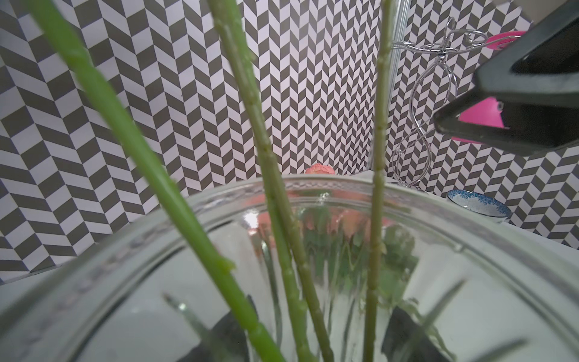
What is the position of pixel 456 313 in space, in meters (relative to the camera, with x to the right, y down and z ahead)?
(0.066, 0.050, 0.083)

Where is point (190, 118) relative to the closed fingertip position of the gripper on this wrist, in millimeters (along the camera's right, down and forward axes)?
(-200, -169, 293)

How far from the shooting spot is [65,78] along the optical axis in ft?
0.90

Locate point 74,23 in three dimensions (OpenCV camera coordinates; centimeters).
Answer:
(-28.8, -19.7, 26.5)

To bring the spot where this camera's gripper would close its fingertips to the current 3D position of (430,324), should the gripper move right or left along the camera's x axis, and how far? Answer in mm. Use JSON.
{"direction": "right", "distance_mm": 56}

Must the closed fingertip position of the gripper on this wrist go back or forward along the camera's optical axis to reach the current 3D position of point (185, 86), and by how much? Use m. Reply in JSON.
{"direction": "forward", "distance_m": 0.271}

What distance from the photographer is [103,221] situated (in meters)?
0.35

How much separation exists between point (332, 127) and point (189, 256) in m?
0.61

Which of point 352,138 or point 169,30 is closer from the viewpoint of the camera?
point 169,30

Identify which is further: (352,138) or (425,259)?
(352,138)

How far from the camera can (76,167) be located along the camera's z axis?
30.8 centimetres

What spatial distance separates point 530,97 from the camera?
10.4cm

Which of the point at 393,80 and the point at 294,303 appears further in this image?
the point at 393,80

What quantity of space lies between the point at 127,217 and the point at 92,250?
39.1cm

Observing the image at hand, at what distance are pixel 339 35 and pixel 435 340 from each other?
2.034ft

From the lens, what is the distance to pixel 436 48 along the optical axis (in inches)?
23.44

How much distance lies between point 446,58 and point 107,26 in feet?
2.54

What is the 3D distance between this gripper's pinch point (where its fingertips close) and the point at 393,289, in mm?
47

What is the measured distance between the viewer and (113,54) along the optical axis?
29.7 centimetres

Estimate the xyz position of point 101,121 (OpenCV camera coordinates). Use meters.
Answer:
(-0.297, -0.090, 0.309)

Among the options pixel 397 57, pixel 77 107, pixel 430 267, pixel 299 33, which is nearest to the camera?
pixel 430 267

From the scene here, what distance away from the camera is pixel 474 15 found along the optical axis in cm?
52.0

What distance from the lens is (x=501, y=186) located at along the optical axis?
1.803 ft

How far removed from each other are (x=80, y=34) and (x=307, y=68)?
0.41 meters

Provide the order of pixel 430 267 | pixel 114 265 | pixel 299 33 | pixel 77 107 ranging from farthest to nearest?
pixel 299 33 > pixel 77 107 > pixel 430 267 > pixel 114 265

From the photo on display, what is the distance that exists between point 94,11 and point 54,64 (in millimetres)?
84

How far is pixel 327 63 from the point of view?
1.768ft
